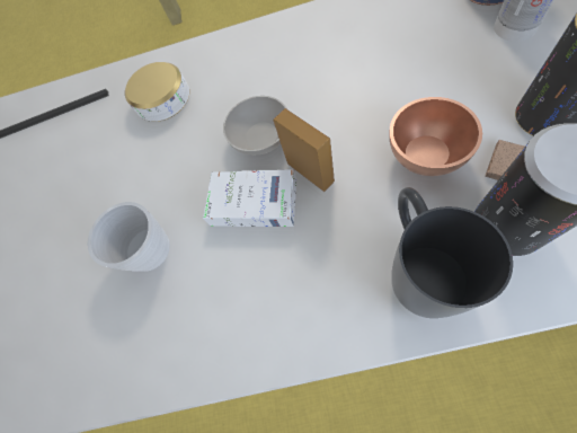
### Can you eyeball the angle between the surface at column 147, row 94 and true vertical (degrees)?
90

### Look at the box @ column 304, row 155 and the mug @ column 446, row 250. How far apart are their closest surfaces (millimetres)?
77

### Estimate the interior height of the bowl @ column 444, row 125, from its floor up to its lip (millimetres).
39

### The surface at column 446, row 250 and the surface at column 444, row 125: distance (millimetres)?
145

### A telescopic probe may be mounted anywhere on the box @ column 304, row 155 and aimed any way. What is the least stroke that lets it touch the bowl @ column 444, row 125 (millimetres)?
64

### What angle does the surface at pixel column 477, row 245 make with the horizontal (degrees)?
89

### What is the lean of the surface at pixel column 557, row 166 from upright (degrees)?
90

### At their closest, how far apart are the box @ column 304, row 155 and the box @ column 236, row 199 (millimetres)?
9

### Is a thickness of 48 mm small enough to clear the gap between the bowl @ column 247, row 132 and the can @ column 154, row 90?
Yes.

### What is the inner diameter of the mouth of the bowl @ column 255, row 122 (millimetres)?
80

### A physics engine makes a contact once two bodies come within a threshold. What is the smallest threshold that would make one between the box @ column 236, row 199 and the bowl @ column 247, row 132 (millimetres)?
24

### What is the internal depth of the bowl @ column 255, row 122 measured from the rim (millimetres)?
27

